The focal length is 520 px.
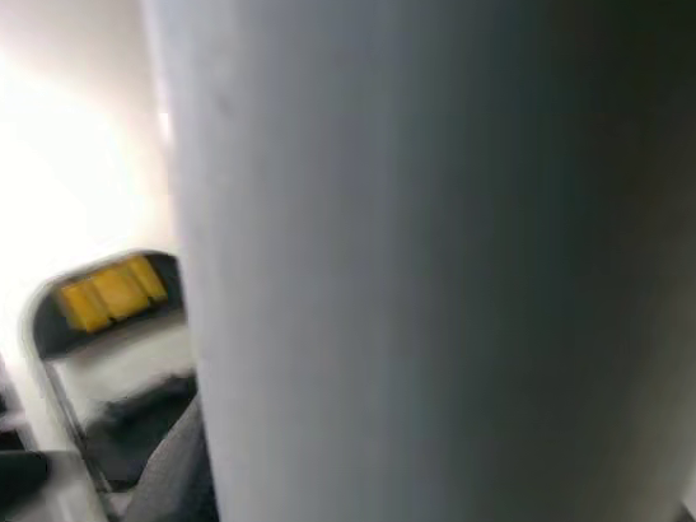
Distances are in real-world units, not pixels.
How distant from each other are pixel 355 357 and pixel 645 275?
0.038 m

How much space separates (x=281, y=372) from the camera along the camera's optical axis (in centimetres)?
7.5

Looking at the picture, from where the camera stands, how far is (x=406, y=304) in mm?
65

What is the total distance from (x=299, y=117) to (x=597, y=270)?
4.0cm

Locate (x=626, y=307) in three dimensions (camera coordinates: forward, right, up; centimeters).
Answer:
(6.6, 3.5, -0.6)

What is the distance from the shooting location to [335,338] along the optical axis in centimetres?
6.9

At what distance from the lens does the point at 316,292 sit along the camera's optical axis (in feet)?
0.222

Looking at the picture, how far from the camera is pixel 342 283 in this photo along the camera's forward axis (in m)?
0.066

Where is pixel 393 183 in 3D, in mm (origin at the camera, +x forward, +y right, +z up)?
(61, 5, 9)

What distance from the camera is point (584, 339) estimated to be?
66 mm

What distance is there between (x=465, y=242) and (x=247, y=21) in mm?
37

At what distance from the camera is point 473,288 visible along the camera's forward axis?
6.3 centimetres

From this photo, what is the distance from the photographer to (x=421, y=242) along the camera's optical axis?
0.062m
